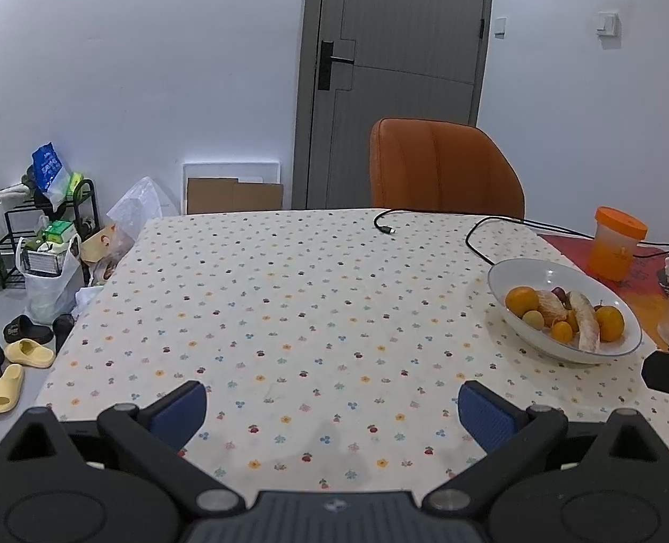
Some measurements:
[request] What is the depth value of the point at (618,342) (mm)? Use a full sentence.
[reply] The distance from the camera to the point at (618,342) is 372 mm.
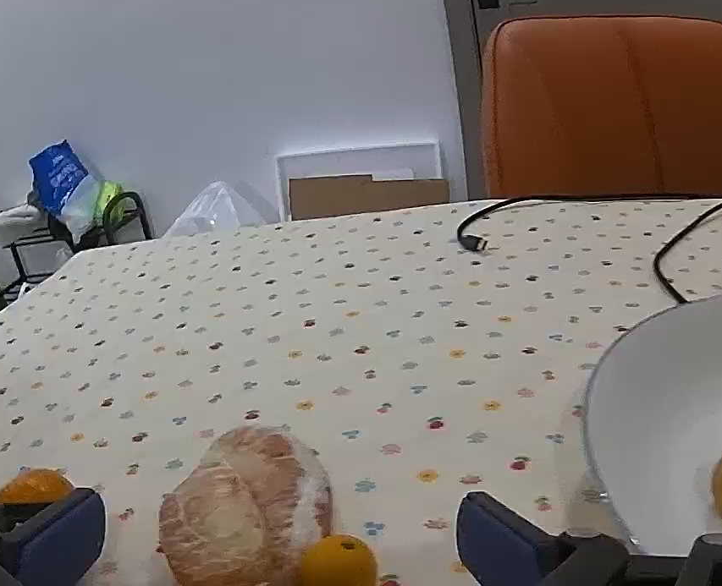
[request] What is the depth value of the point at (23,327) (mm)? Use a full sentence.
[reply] The distance from the camera to the point at (23,327) is 440 mm.
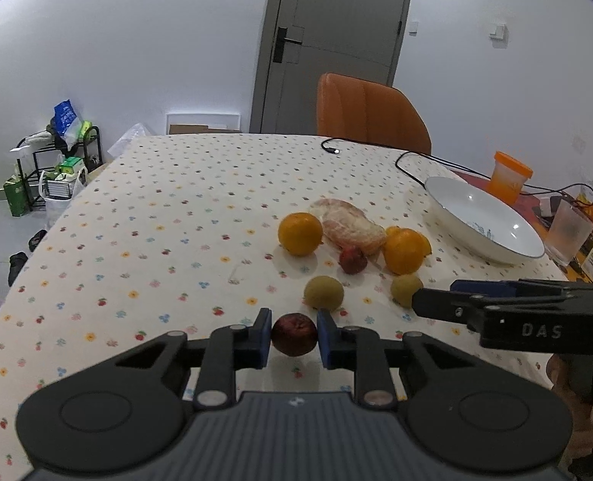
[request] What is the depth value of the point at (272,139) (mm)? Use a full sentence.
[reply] The distance from the camera to the point at (272,139) is 534 mm.
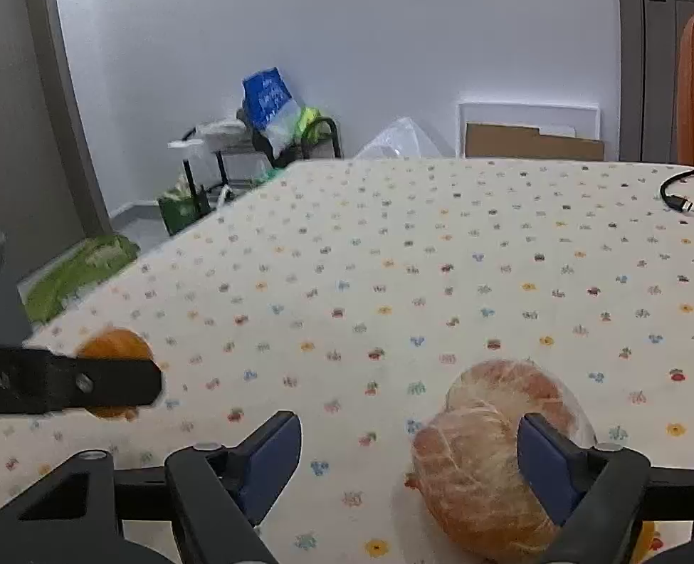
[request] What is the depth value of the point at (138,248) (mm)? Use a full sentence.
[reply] The distance from the camera to the point at (138,248) is 2399 mm.
